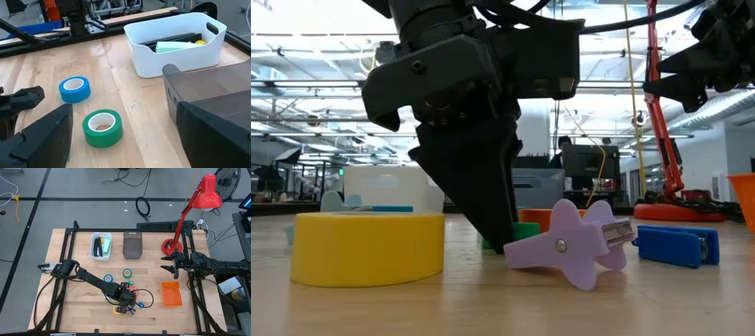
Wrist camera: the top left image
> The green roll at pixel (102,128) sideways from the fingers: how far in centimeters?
left 1 cm
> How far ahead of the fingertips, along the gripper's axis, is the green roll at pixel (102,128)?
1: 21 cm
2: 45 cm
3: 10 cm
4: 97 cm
1
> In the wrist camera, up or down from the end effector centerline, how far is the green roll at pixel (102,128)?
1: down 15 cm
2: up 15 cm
1
